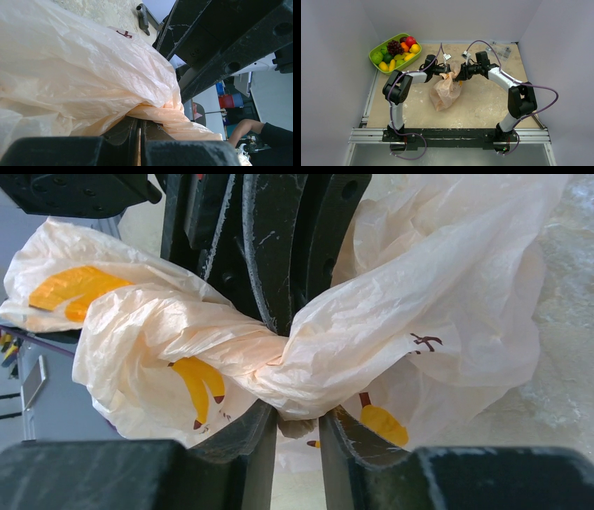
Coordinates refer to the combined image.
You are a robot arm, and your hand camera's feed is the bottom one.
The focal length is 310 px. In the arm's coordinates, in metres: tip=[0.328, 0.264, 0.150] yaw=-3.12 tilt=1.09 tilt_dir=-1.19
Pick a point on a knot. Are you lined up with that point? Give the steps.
Knot: pixel (273, 359)
Going straight down, the gripper lands at: (389, 399)
Gap right in the image ≈ 0.016 m, ignoring height (the point only appears left of the landing spot because of the viewpoint)
Gap up in the image ≈ 0.015 m
Image right, in the arm's axes = (cos(yaw), sin(yaw)) = (cos(-3.12), sin(-3.12)) = (-1.000, -0.022)
Image up, in the arm's axes = (-sin(yaw), cos(yaw)) = (0.022, -1.000)
Move = gap right * image right + gap up * image up = 0.016 * (-1.000, -0.022) + 0.015 * (0.022, -1.000) = (-0.016, -0.015) m
Goal = tip + move = (0.328, 0.264) + (-0.016, -0.015) = (0.312, 0.249) m
Length of the move = sqrt((-0.016)^2 + (-0.015)^2) = 0.022 m
Lined up (within 0.02 m)? 0.022 >= 0.02, so no
